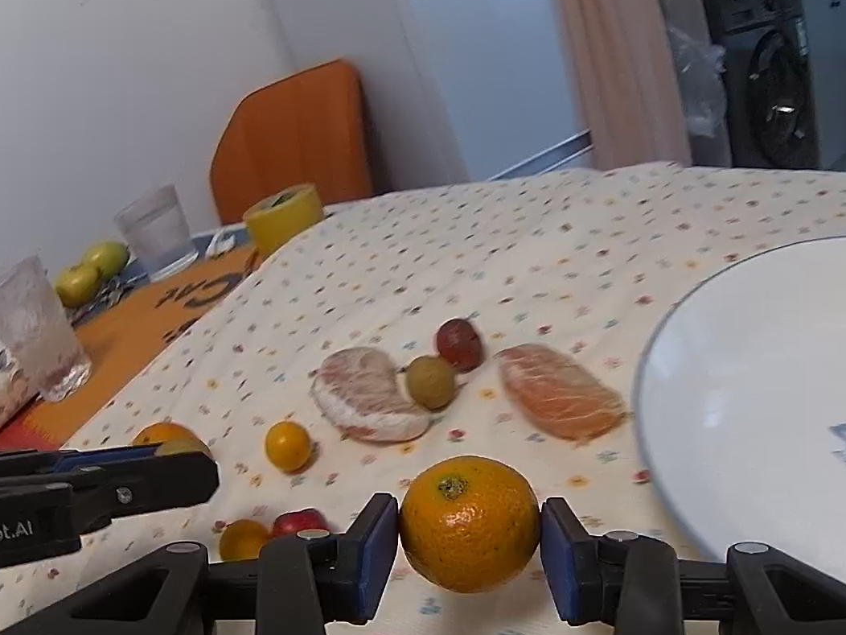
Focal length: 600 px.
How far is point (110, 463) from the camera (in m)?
0.166
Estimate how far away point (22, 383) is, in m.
0.484
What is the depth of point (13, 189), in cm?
96.0
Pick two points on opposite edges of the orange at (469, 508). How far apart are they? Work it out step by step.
Actual size ~ 3.2 cm
Opposite edges: (469, 455), (469, 591)
Apparent size = 591 - 455 = 136 px
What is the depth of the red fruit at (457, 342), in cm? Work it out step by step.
Actual size ~ 2.7 cm
Opposite edges: (445, 324), (474, 368)
Apparent size = sqrt((474 - 445)**2 + (368 - 324)**2) = 53 px
Distance = focal length * actual size / apparent size = 600 * 2.7 / 53 = 30.6 cm
